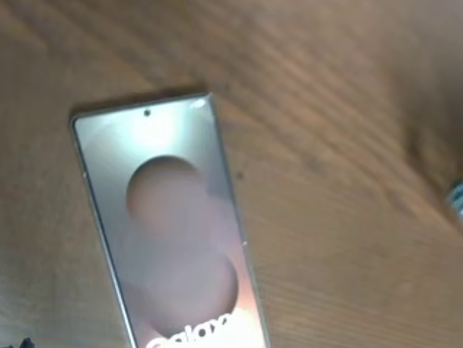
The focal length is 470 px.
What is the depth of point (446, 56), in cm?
38.5
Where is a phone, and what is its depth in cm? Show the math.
Position in the image: (150, 143)
Edge pixels: (109, 263), (241, 230)
Size in pixels = √((241 - 109)² + (263 - 230)²) = 136 px
Physical size ≈ 7.6 cm
Depth = focal length × physical size / size in pixels = 470 × 7.6 / 136 = 26.3 cm
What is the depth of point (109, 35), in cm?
24.2
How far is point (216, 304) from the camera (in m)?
0.27
